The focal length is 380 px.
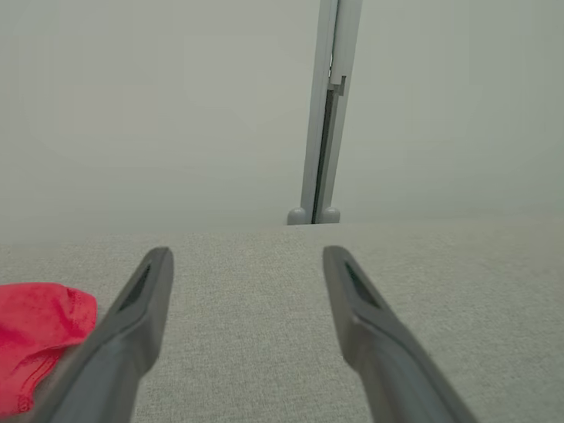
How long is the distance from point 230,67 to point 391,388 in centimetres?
66.5

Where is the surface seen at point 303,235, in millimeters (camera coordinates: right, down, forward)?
(24, 28, 439)

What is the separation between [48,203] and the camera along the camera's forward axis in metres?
0.687

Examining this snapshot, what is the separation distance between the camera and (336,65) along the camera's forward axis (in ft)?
2.297

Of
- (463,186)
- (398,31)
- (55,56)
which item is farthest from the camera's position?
(463,186)

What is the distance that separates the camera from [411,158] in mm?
806

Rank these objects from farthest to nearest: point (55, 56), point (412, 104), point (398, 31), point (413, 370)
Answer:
point (412, 104) > point (398, 31) > point (55, 56) > point (413, 370)

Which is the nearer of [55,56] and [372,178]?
[55,56]

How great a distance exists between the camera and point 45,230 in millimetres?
703

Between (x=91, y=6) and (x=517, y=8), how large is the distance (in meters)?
0.733

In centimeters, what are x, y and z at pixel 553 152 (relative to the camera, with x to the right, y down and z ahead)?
(59.9, -12.9, 86.6)

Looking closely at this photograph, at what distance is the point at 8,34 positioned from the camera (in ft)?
1.847

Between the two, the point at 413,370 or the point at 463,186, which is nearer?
the point at 413,370

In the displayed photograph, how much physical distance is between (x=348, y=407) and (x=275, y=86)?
580mm

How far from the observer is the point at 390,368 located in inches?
2.70

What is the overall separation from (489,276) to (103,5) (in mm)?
644

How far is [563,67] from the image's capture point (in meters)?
0.780

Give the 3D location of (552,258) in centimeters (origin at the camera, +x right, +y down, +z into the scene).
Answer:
(28.7, 5.0, 41.1)

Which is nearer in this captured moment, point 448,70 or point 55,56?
point 55,56

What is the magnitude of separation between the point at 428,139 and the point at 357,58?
0.227 metres

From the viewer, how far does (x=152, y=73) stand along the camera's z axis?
63.5 centimetres

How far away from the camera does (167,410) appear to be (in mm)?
213

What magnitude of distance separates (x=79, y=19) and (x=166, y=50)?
138 millimetres
